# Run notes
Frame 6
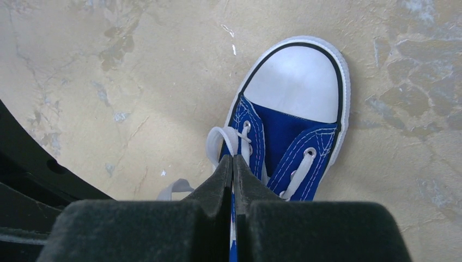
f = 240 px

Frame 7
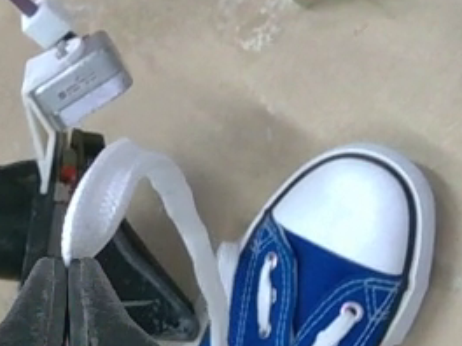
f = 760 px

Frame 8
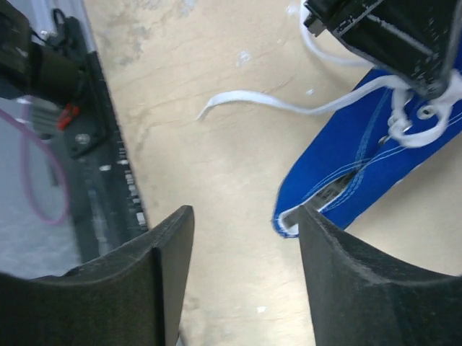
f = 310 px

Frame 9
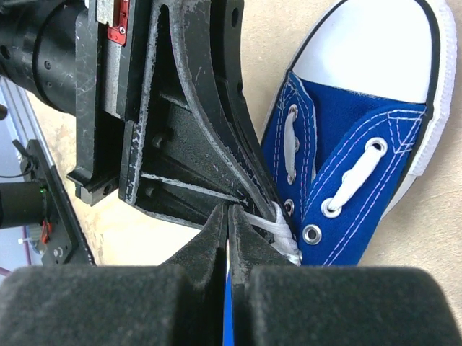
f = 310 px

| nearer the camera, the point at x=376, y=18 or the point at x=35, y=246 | the point at x=376, y=18 |
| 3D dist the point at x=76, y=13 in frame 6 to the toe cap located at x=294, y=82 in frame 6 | 29.3 cm |
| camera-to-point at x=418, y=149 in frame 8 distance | 20.3 cm |
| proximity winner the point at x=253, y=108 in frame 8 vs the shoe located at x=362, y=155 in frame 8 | the shoe located at x=362, y=155 in frame 8 |
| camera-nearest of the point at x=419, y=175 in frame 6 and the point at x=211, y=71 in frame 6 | the point at x=419, y=175 in frame 6 |
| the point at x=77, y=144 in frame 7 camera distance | 37.2 cm |
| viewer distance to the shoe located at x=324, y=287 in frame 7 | 37.2 cm |
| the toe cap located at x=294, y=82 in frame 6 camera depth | 15.8 cm |
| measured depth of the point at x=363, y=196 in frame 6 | 18.6 cm |
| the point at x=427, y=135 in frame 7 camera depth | 40.8 cm |
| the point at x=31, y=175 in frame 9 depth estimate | 47.8 cm |
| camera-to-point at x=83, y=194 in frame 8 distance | 41.3 cm |
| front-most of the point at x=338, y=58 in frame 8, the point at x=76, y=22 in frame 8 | the point at x=338, y=58 in frame 8 |
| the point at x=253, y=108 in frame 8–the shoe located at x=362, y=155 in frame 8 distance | 13.1 cm |
